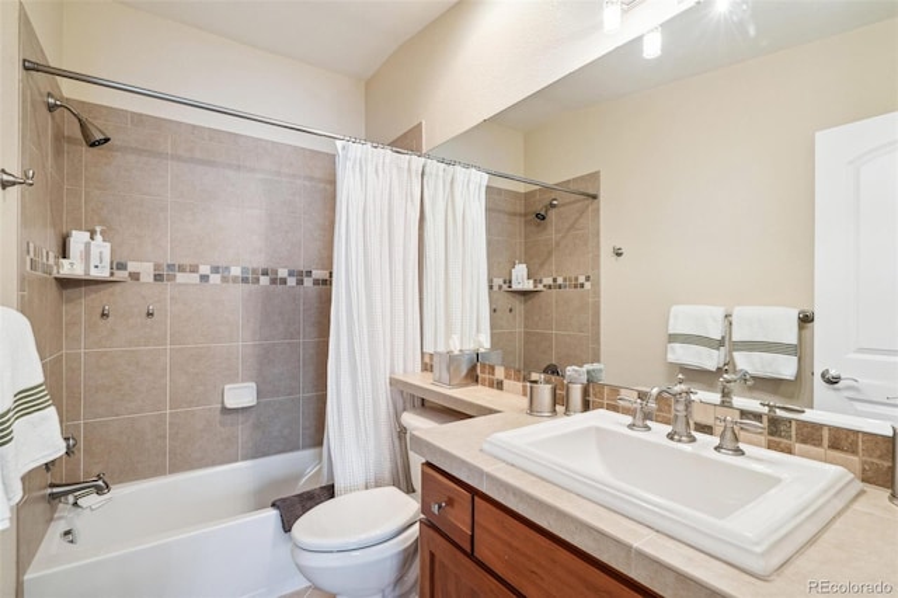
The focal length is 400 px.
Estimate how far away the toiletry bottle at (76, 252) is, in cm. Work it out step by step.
Edge pixels: (84, 230), (77, 272)
True size: about 19.7 cm
Size in the image = sqrt((84 - 77)^2 + (272 - 230)^2) = 43 px
Distance from the camera = focal length * true size / size in the image = 400 * 19.7 / 43 = 183.3 cm
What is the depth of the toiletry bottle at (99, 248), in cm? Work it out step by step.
Edge pixels: (98, 226), (98, 277)
True size: about 24.0 cm
Size in the image = 277 - 226 = 51 px
Distance from the camera = focal length * true size / size in the image = 400 * 24.0 / 51 = 188.2 cm
